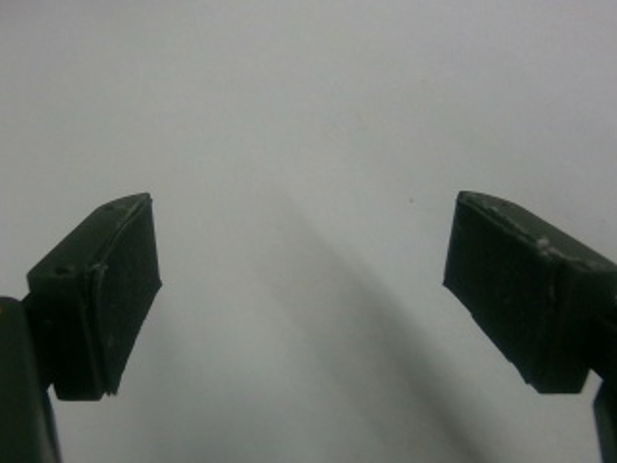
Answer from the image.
the surface at (220,276) distance from lens: 5.9 in.
more distant: the surface at (87,149) or the surface at (508,215): The surface at (87,149).
the surface at (417,132) to the surface at (220,276) straight line: 3.8 in.
the surface at (249,180) to the surface at (508,215) straight line: 4.1 in.
estimated 3D distance, the surface at (87,149) to the surface at (201,103): 2.3 in.
